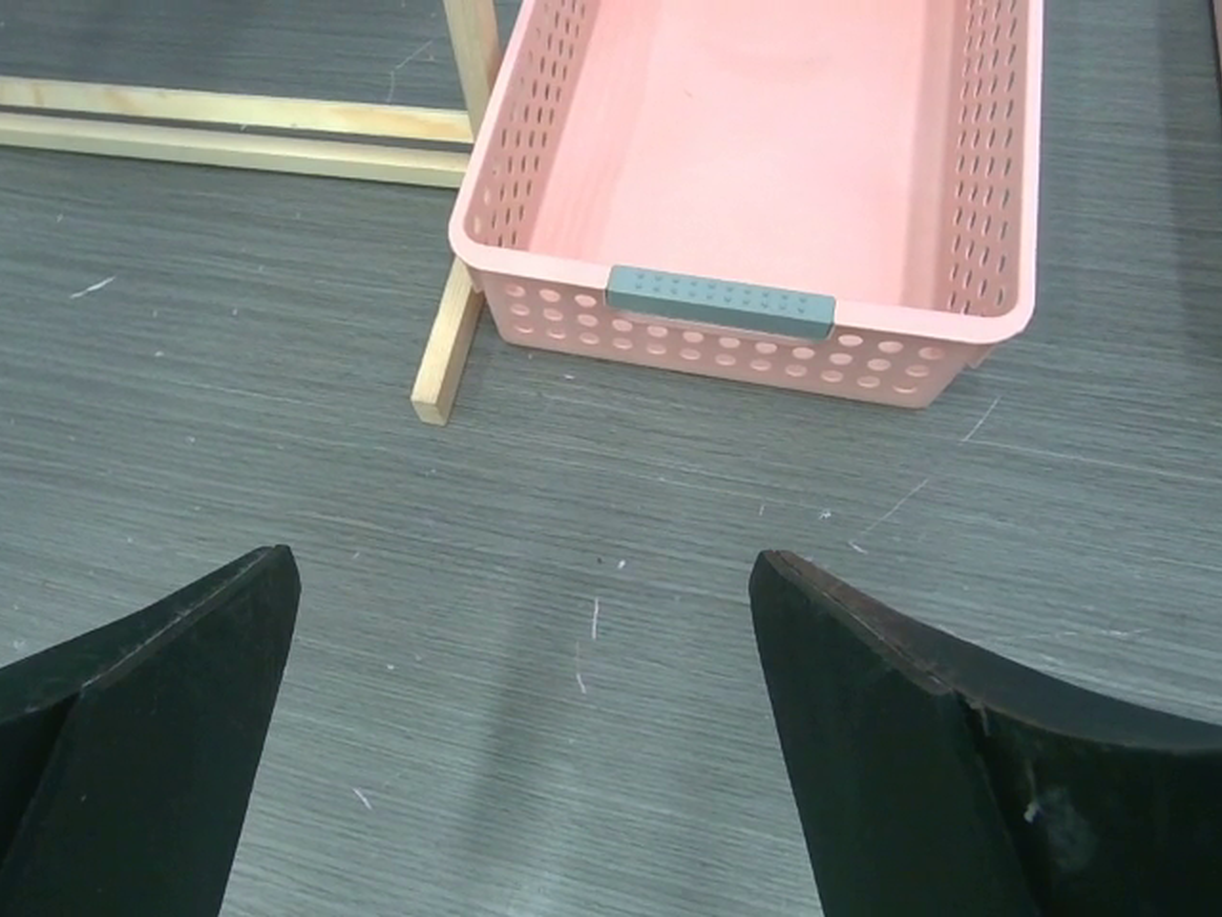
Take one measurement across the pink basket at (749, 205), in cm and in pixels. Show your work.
Real size ≈ 21.0 cm
Edges: (457, 203), (1035, 203)
Apparent size = 1035 - 457 = 578 px
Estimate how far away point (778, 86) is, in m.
0.43
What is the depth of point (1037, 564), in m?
0.33
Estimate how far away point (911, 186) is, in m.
0.40
